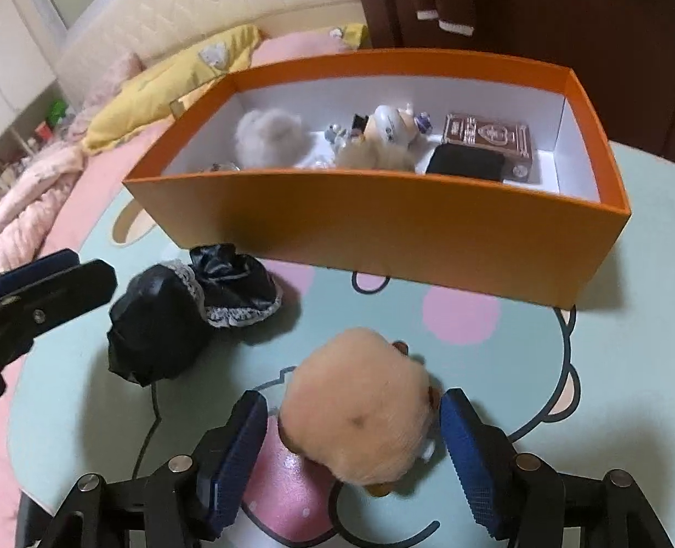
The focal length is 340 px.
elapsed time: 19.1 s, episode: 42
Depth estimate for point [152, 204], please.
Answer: About 17.5 centimetres.
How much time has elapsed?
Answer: 19.1 s
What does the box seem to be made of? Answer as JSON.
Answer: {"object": "box", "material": "cardboard"}
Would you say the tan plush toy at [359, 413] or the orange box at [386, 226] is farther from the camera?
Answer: The farther one is the orange box.
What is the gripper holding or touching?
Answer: The gripper doesn't seem to be holding anything; its open jaws are on either side of a tan plush object.
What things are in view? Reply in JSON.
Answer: ["robot gripper", "orange box", "tan plush object", "black shiny item with lace trim", "fluffy ball", "small figurine", "black case", "brown rectangular item", "table with cartoon design", "bed", "yellow pillow", "pink bedding"]
